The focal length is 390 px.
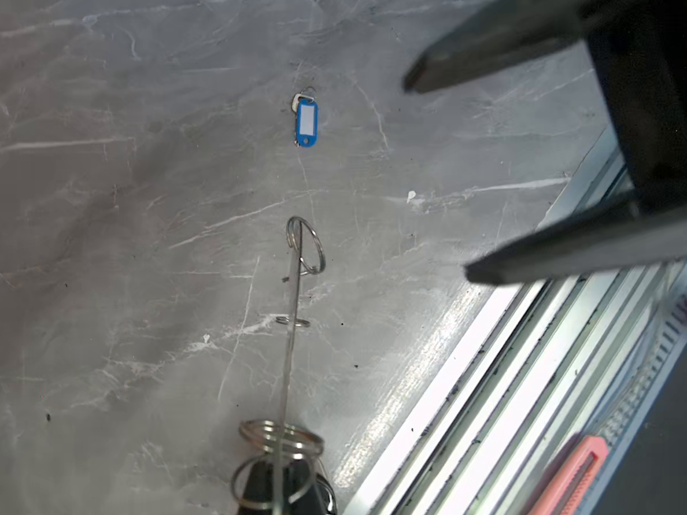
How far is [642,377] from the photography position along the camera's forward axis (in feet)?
1.461

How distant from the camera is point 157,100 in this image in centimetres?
38.2

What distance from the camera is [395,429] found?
1.276 feet

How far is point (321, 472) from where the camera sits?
36.5 centimetres

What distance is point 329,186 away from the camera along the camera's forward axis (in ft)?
1.333

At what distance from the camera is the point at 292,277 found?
0.386 meters

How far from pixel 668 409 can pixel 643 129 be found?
1.393 feet

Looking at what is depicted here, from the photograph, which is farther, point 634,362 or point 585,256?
point 634,362

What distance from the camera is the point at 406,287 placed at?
40.8cm

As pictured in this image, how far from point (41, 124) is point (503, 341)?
0.518 metres

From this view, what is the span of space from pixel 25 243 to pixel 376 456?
39.4cm

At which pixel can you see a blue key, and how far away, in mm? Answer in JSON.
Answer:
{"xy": [305, 122], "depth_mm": 404}

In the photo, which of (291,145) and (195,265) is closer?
(195,265)

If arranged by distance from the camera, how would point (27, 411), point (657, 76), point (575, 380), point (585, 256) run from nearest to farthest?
point (585, 256) → point (657, 76) → point (27, 411) → point (575, 380)

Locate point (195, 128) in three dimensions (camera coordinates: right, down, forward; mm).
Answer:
(-155, -125, 387)

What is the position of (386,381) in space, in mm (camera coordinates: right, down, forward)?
(39, 114, 392)

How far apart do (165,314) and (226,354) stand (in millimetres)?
70

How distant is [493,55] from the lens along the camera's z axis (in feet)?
0.318
